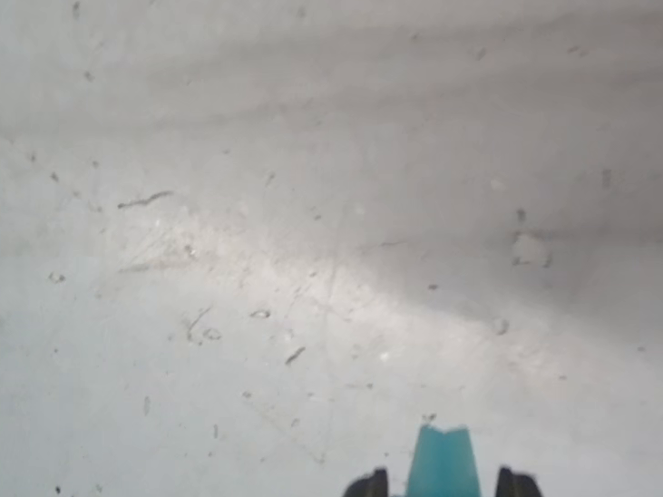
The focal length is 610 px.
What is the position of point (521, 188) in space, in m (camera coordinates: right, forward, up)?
(0.041, 0.127, 0.012)

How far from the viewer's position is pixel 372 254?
0.140 metres

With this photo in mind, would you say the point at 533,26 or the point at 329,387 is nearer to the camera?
the point at 533,26

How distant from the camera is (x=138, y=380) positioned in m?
0.168

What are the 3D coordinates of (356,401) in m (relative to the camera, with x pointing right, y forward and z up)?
(0.007, 0.154, -0.033)

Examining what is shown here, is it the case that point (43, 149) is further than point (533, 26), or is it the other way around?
point (43, 149)

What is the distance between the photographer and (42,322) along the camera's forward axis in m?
0.169

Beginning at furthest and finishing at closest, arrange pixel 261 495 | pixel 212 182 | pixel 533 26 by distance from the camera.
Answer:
1. pixel 261 495
2. pixel 212 182
3. pixel 533 26

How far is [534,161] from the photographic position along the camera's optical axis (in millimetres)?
124

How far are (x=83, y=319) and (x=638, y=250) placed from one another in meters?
0.132

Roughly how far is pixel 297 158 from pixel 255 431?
0.066m

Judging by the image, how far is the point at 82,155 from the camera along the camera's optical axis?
0.150 m

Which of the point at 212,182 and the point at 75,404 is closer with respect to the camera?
the point at 212,182

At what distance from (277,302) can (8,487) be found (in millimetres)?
93

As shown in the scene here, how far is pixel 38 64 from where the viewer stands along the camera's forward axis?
145 mm

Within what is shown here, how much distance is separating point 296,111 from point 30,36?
60mm

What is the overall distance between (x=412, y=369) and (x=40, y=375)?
9.4 centimetres

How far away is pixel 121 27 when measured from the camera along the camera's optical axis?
0.137m

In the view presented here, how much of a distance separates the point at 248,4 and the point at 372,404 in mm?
90

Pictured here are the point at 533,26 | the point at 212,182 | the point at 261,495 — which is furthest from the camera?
the point at 261,495

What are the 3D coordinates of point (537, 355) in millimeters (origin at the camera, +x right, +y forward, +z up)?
(48, 138, -23)

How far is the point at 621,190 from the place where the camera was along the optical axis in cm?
12.1

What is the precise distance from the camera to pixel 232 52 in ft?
0.436
